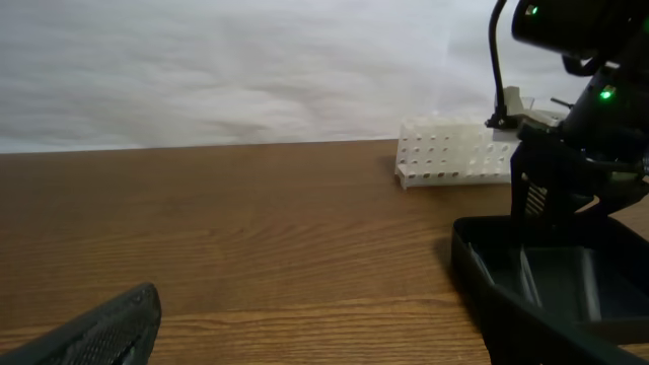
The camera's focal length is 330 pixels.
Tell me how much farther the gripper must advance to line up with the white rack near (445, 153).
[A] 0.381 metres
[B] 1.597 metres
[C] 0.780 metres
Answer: A
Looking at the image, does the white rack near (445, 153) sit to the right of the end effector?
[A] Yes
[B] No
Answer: A
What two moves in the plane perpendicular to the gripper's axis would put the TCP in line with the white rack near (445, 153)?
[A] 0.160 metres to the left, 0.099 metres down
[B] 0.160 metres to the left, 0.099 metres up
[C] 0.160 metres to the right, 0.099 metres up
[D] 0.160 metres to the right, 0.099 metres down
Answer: D
